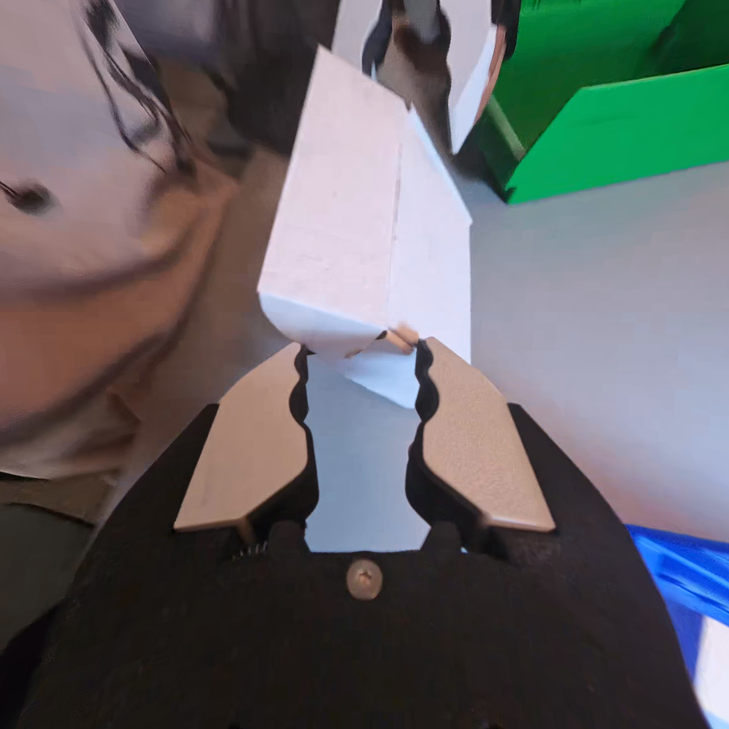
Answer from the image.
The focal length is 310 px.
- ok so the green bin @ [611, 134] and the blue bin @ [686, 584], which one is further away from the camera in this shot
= green bin
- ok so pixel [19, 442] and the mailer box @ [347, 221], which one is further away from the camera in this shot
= pixel [19, 442]
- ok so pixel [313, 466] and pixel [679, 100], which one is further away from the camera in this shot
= pixel [679, 100]
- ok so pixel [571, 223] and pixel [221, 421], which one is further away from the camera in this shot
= pixel [571, 223]
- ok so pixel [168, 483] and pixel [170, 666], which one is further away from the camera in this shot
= pixel [168, 483]
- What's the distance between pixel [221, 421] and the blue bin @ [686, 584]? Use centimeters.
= 27
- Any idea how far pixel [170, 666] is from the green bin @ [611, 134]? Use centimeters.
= 37
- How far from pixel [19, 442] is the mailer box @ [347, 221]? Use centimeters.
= 29
